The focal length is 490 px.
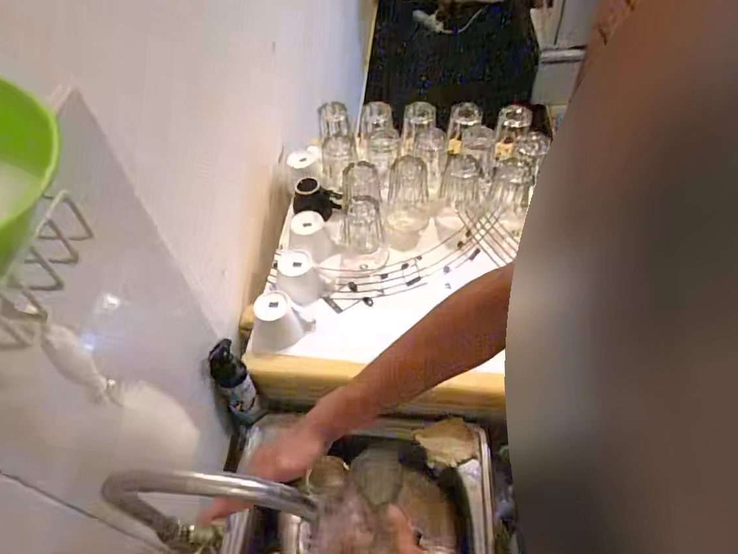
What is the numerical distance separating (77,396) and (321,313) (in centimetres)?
47.5

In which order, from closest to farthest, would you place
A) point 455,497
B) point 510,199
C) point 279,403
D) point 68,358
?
point 68,358
point 455,497
point 279,403
point 510,199

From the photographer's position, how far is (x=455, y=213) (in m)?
0.936

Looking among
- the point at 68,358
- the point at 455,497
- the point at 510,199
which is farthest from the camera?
the point at 510,199

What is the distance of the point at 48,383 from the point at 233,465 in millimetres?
446

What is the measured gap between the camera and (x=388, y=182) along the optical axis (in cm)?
94.5

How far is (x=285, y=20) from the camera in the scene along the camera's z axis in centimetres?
104.3

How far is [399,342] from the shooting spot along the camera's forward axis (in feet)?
1.778

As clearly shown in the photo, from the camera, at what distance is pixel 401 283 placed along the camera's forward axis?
0.884m

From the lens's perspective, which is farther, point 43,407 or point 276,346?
point 276,346

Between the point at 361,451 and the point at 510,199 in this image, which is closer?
the point at 361,451

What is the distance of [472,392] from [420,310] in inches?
6.85

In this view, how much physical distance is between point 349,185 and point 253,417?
0.430 meters

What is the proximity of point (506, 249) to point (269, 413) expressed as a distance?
0.516m

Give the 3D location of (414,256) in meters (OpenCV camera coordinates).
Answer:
(0.084, -0.039, 0.914)

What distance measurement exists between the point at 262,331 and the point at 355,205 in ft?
0.869

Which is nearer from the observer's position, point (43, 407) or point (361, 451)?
point (43, 407)

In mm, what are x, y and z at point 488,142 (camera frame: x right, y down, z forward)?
(237, -267, 978)

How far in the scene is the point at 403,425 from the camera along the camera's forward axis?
79.4cm

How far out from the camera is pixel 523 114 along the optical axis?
3.094 ft

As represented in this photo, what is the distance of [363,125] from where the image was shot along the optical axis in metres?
0.984

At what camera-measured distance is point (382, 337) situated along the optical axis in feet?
2.741

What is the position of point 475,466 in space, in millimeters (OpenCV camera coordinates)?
(163, 289, 754)
